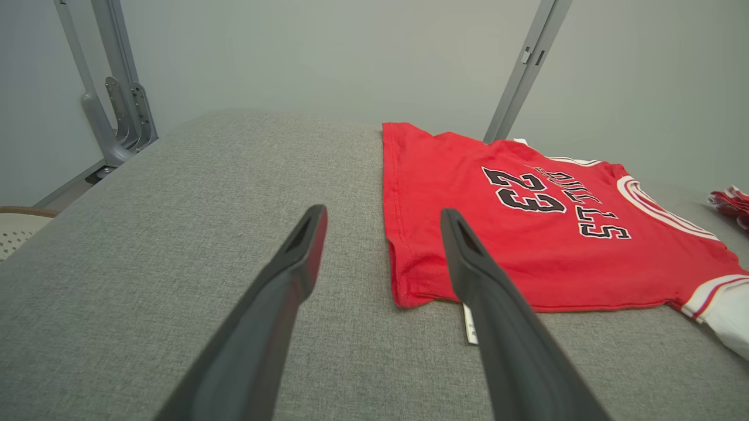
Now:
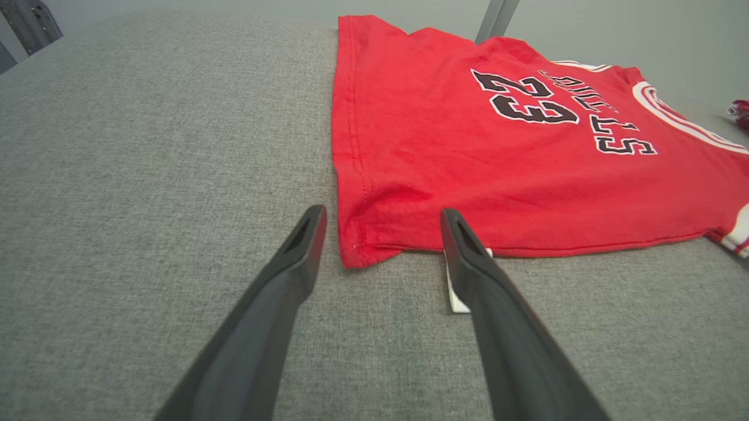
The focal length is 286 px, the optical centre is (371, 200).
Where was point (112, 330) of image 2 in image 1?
hidden
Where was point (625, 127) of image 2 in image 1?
[605, 215]
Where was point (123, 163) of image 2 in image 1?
[250, 228]
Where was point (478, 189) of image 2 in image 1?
hidden
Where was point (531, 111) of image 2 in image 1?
[528, 202]
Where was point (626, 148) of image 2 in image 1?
[604, 233]
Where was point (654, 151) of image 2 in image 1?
[629, 236]
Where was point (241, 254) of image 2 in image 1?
[330, 293]
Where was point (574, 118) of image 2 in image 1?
[562, 208]
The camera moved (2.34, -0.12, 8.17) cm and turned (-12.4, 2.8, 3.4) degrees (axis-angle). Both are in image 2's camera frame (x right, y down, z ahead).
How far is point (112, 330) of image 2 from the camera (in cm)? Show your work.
In image 1: hidden, so can't triangulate
Depth by eye ~ 10.9 cm
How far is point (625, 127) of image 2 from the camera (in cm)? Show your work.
In image 1: (605, 215)
Lens distortion: too large to triangulate
Depth by eye ~ 26.3 cm
